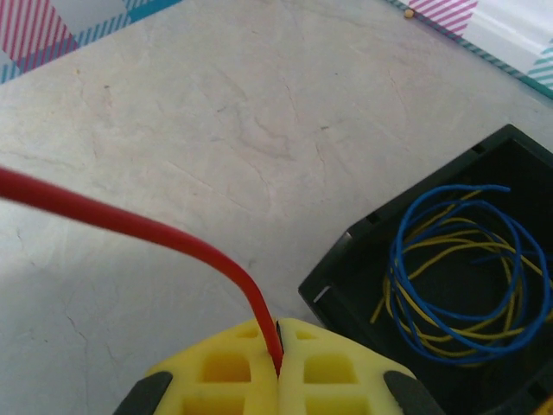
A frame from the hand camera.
How far is the surface at (278, 358) from me, looking through this camera, in cm? Number only.
Answer: 6.9
At what distance from the camera does the surface at (116, 203) appear, in cm? Number only.
Answer: 32.4
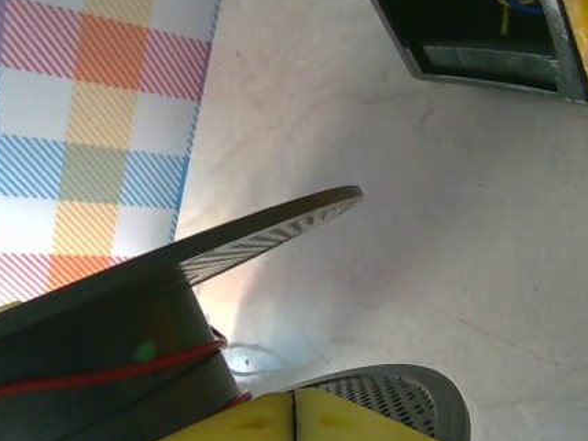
How far is the surface at (524, 194) from me, looking through this camera, in cm? Number only.
Answer: 28.8
At what distance from the camera does the surface at (445, 92) appear, in cm? Number only.
Answer: 34.2
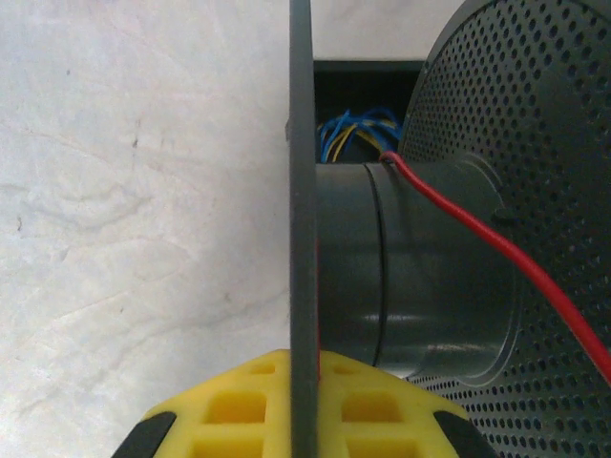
How far is the surface at (60, 240) from me, looking through this camera, in cm? Number only.
Answer: 31.1
At what distance from the camera does the surface at (351, 176) appear, in cm? Number only.
Answer: 12.7
